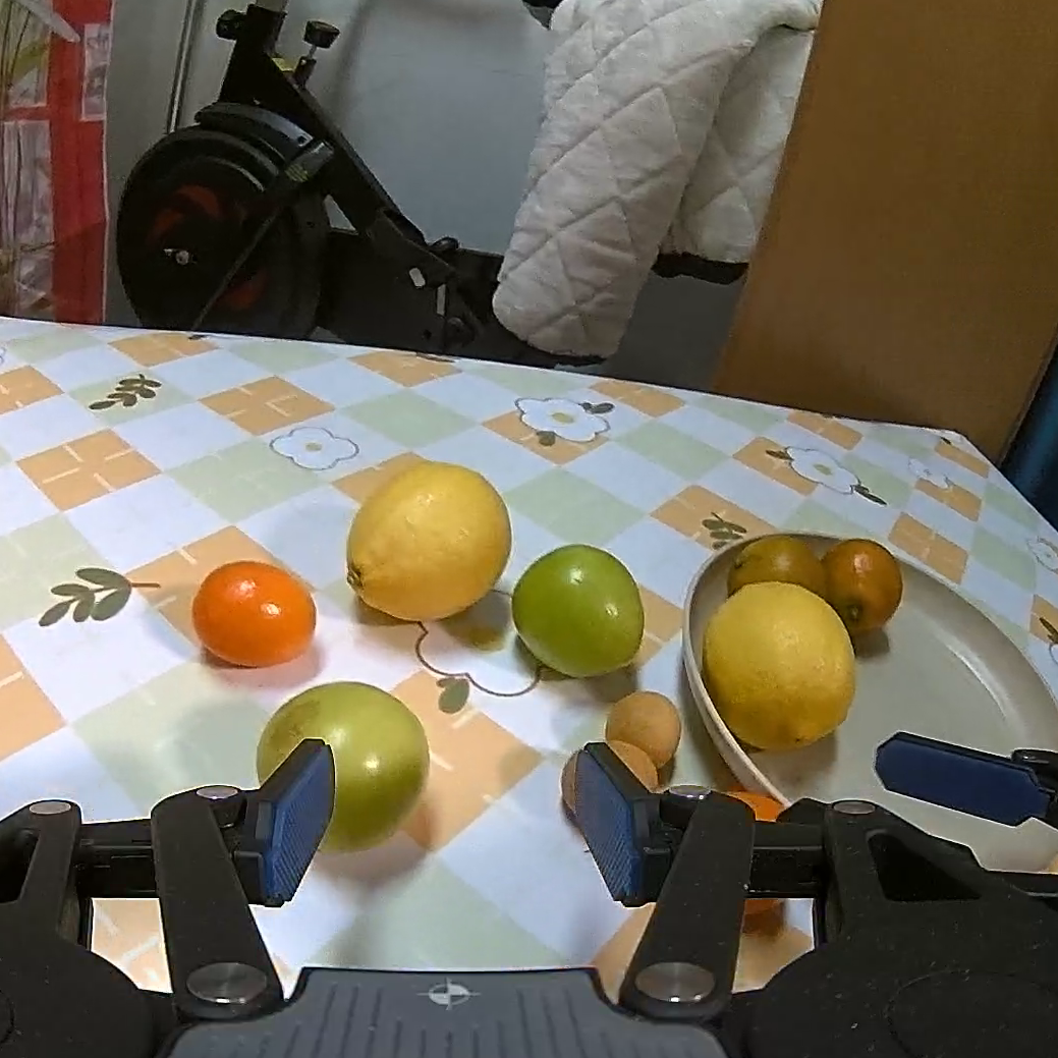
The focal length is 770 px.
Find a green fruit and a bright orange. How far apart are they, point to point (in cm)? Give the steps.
Green fruit: pixel (375, 737), depth ≈ 19.4 cm
Bright orange: pixel (251, 609), depth ≈ 24.2 cm
Difference across the image ≈ 5.5 cm
Depth difference = 24.2 - 19.4 = 4.8 cm
Total distance = √(difference across the image² + depth difference²) = √(5.5² + 4.8²) = 7.3 cm
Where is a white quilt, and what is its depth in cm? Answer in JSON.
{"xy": [674, 75], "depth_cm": 64.2}
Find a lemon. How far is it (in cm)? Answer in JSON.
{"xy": [776, 655], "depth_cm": 23.3}
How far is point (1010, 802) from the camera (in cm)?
16.7
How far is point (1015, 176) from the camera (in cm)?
46.1
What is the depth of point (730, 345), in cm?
67.9
